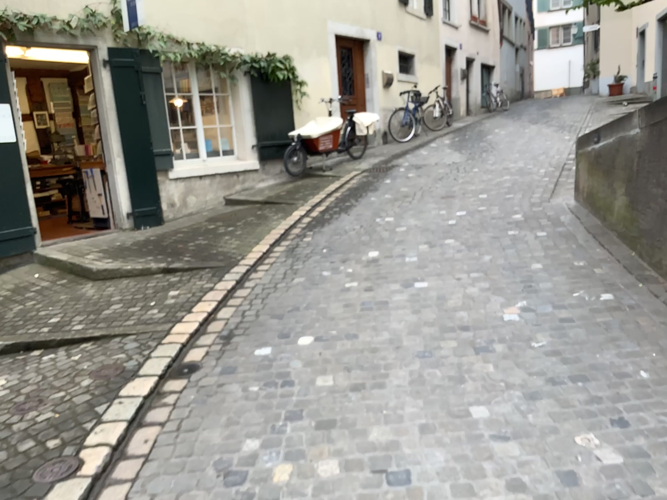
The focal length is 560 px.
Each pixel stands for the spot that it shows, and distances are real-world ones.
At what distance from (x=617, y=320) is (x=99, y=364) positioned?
3121 millimetres

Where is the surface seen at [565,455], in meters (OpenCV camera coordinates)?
(0.94, 0.82, 2.22)

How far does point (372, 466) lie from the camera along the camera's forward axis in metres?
2.29

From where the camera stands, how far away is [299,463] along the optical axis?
2355 millimetres

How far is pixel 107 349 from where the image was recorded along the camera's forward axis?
3.71 metres

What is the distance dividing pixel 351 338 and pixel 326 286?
1.02 meters

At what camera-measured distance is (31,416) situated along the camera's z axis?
9.56 feet

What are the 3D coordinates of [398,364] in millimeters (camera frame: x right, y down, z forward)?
(393, 634, 3109)

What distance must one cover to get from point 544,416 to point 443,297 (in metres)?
1.52

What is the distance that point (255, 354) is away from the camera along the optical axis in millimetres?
3475

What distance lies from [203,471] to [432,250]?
310 cm

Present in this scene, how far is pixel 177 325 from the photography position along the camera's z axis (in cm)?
395

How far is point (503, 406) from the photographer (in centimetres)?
260

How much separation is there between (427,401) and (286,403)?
2.32 ft

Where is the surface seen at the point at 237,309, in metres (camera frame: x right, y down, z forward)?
(-0.69, 0.45, 4.25)

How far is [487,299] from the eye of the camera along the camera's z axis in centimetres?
379

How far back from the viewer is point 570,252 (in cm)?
439

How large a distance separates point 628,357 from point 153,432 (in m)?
2.41
